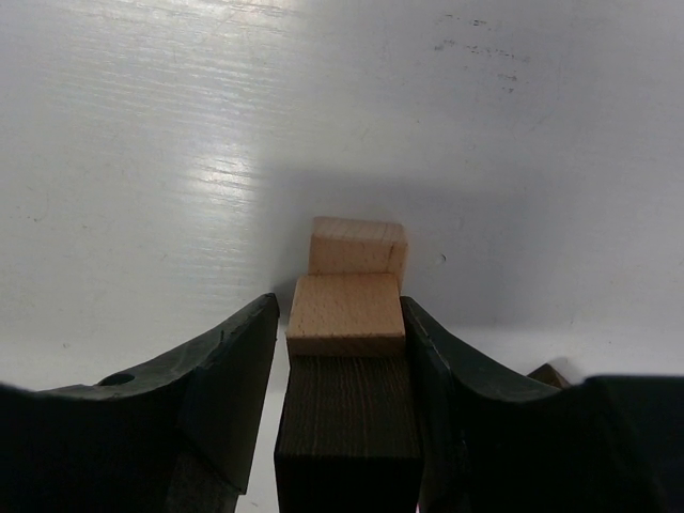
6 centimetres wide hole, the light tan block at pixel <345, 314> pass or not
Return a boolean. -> true
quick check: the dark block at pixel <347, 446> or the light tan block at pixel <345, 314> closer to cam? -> the dark block
